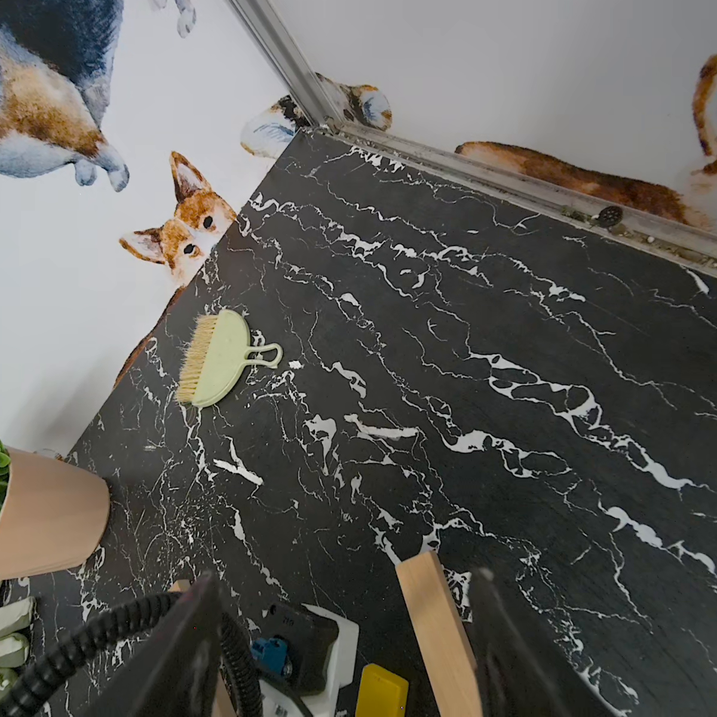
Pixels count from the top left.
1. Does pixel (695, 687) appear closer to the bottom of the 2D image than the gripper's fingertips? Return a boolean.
True.
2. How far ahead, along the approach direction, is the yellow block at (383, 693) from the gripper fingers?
8.3 centimeters forward.
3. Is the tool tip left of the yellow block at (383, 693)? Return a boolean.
true
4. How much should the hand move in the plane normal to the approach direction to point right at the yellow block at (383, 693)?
2.2 centimeters right, then 21.0 centimeters down.
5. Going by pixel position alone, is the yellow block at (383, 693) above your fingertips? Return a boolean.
False.
